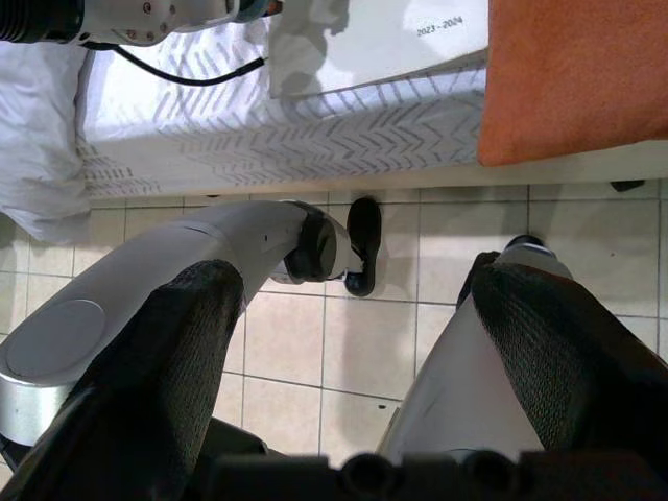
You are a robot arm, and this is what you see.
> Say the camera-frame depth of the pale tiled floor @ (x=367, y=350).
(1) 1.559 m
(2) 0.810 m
2
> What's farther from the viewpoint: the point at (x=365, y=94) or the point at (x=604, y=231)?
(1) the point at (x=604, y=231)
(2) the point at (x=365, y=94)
1
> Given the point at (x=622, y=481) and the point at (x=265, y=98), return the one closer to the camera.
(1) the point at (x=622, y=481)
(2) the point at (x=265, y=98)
1
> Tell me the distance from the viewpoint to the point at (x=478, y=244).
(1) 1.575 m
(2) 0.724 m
2
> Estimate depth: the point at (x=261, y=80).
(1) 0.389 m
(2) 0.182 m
1
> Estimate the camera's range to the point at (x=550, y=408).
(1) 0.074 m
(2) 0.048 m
1
